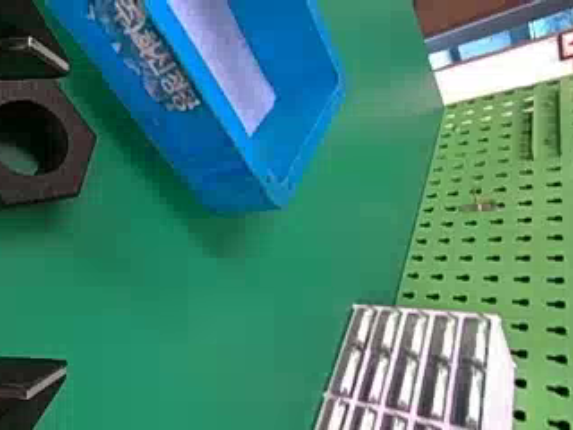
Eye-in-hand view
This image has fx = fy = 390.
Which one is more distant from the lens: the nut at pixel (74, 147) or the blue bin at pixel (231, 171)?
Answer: The blue bin.
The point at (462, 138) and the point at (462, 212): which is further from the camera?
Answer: The point at (462, 138).
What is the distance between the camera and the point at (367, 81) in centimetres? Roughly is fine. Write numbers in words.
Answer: Eighty-two centimetres.
